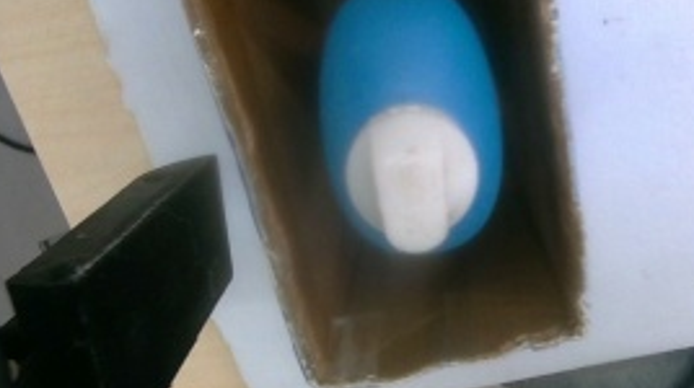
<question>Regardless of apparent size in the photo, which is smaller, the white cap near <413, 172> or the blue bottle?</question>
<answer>the white cap</answer>
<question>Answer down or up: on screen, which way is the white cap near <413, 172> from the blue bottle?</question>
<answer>down</answer>
